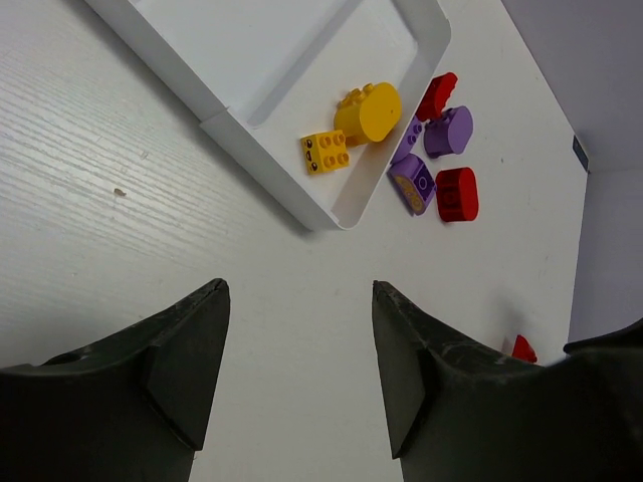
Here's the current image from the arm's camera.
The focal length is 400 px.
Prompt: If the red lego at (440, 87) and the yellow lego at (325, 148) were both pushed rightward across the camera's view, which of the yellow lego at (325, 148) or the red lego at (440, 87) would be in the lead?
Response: the red lego

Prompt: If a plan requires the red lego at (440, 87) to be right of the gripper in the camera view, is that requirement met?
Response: yes

